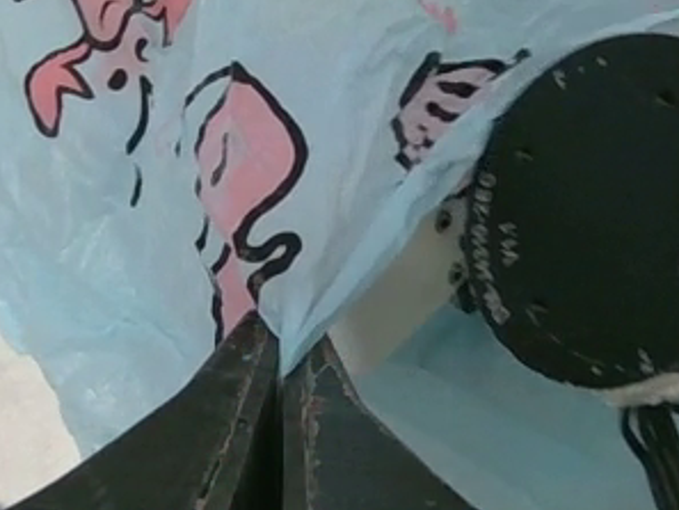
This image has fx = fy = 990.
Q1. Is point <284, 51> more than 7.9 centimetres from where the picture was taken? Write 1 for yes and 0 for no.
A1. 1

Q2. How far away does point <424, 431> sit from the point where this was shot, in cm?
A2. 29.9

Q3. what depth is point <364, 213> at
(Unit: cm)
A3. 14.1

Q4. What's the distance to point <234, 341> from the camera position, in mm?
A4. 128

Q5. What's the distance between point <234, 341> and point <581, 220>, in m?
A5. 0.058

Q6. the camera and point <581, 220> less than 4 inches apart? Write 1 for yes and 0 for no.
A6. 0

